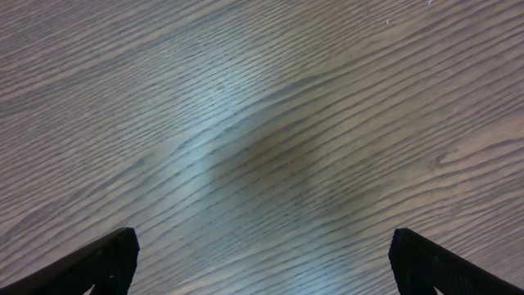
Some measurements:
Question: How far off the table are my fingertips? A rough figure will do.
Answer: 15 cm

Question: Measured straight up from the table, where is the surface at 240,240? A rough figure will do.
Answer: 0 cm

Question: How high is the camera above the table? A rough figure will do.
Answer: 24 cm

